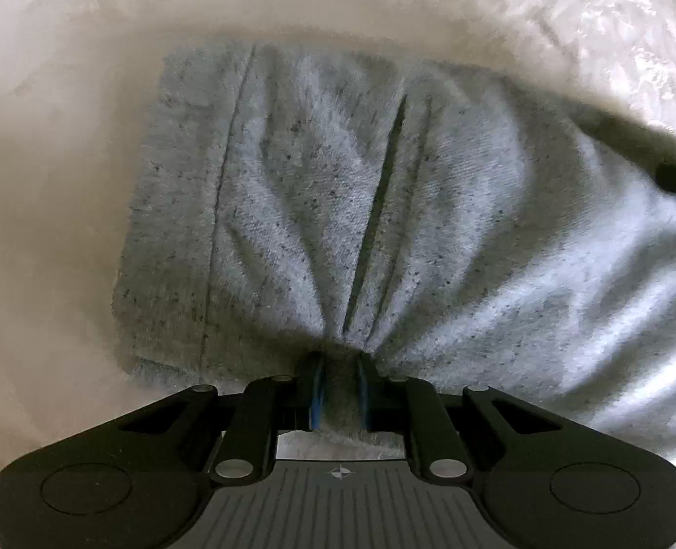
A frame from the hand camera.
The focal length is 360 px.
Query: Give me the depth of pixel (112, 45).
a: 29 inches
b: 6 inches
c: 14 inches
Result: b
Query: Verify: pixel (430, 123) has smaller depth from the camera than pixel (538, 75).
a: Yes
b: No
Result: a
Query: Please tell me the depth of pixel (280, 295) as seen from the camera.
a: 5 inches
b: 8 inches
Result: a
Query: How far is pixel (217, 81) from where the picture was taken?
a: 3 inches
b: 5 inches
c: 8 inches
Result: b
Query: What is the depth value of pixel (486, 358)? A rough figure will do.
Result: 5 inches.
Query: What is the true 3D distance from pixel (430, 123) to pixel (112, 45)?
a: 15 inches
b: 4 inches
c: 2 inches
d: 8 inches
Result: d
Query: Tell me the distance between the camera and pixel (590, 352).
a: 9 inches
b: 5 inches
Result: b
Query: What distance is there between pixel (486, 358) and pixel (590, 352)?
a: 2 inches
b: 1 inch
Result: a
